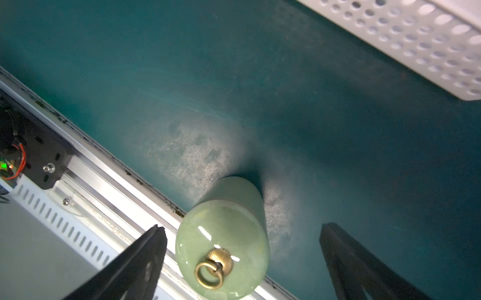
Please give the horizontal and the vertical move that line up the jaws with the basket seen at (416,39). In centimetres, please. Right by 16.6 cm; up by 9.9 cm.
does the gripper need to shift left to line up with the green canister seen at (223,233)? Yes.
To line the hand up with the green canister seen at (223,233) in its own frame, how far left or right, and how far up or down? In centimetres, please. Left by 1.8 cm; down by 2.7 cm.
